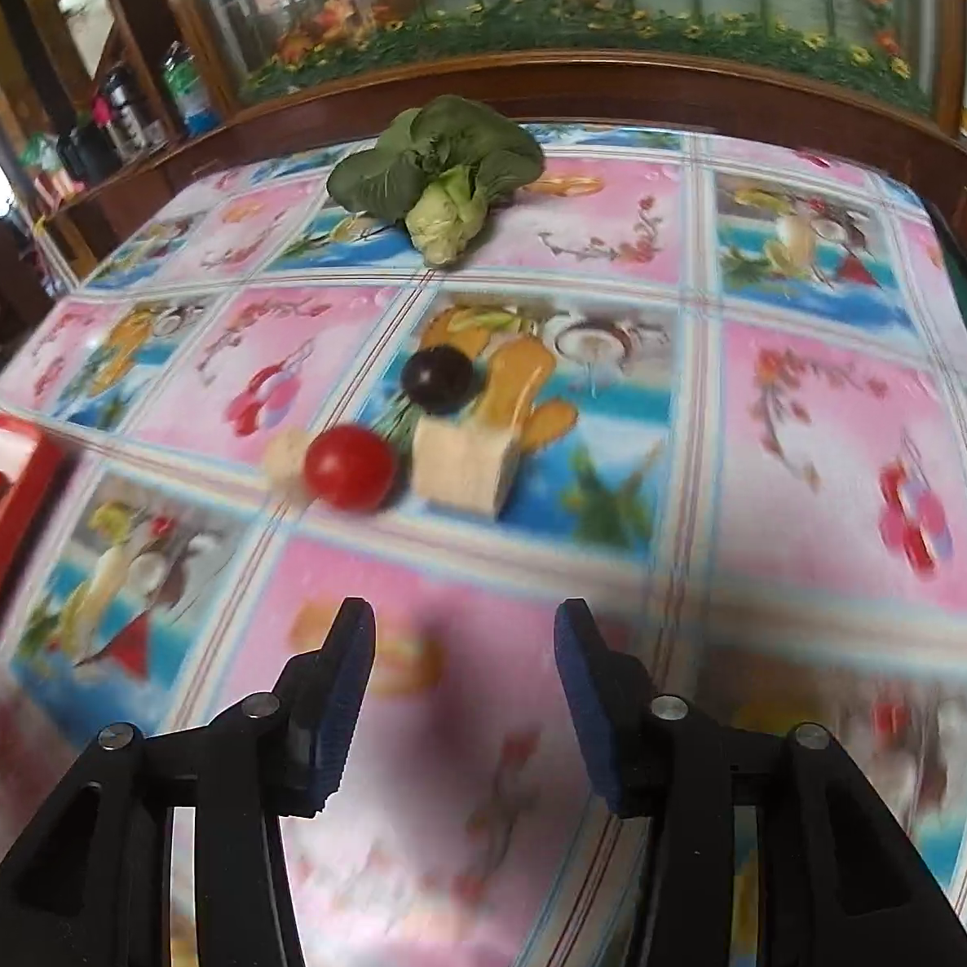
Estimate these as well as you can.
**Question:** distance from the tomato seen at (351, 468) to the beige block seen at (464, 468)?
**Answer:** 3.7 centimeters

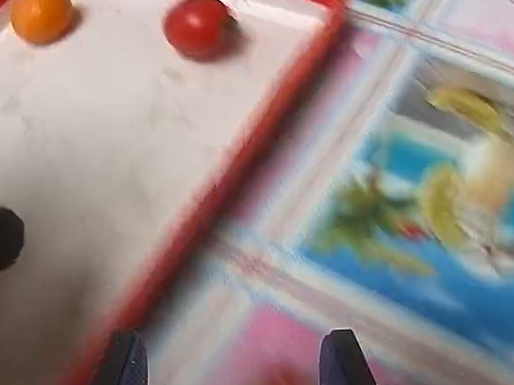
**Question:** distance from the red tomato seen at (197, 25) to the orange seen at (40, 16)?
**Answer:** 9.4 centimeters

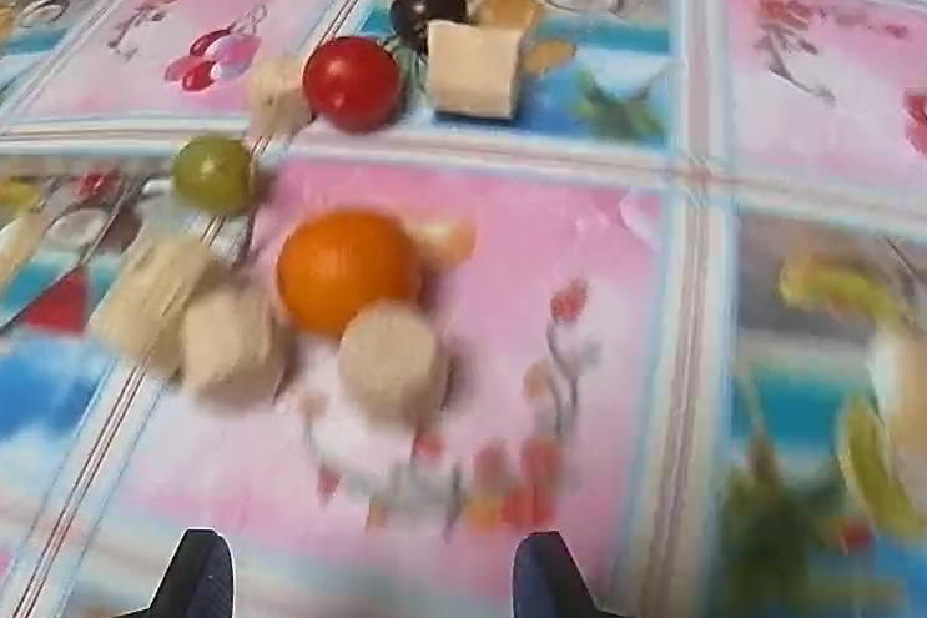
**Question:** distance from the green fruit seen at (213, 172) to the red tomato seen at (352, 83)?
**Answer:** 5.2 centimeters

